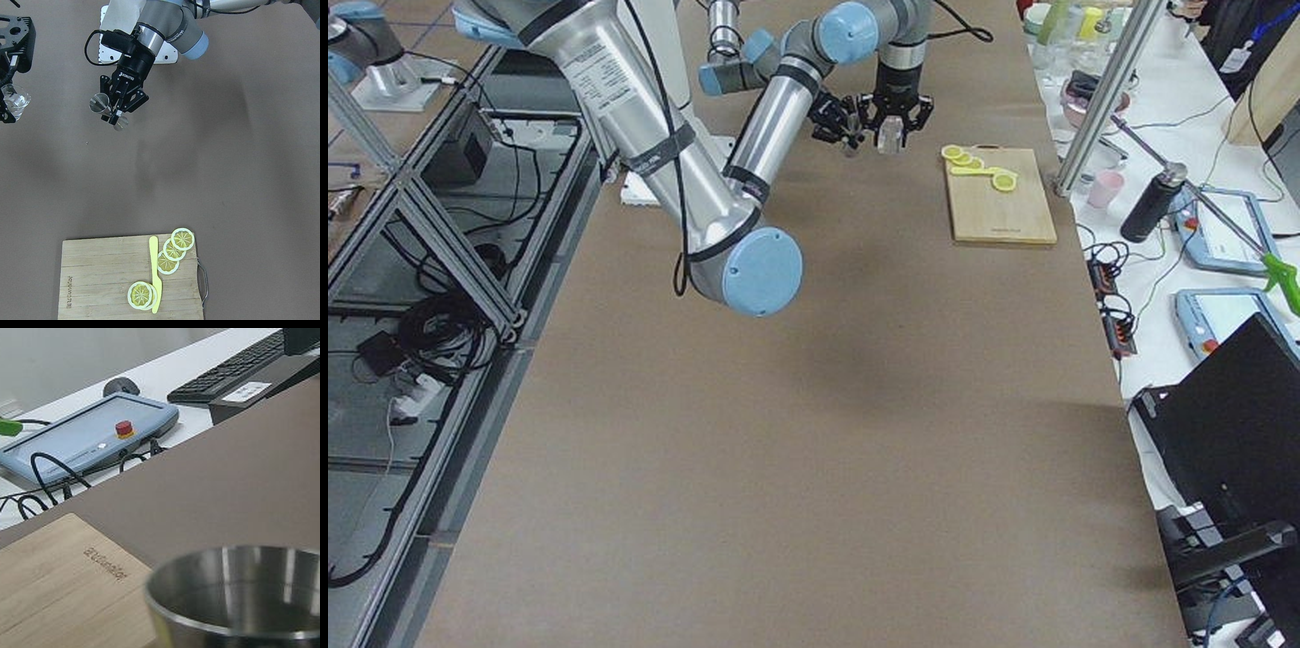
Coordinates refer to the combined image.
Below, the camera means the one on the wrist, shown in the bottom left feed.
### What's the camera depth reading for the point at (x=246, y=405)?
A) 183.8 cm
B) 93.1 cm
B

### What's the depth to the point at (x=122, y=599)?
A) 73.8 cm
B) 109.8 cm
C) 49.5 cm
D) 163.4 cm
C

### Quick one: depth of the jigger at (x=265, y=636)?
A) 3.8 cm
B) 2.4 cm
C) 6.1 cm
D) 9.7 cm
D

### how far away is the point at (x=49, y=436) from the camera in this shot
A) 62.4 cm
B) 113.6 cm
B

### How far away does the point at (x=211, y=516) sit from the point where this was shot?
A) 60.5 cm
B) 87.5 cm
A

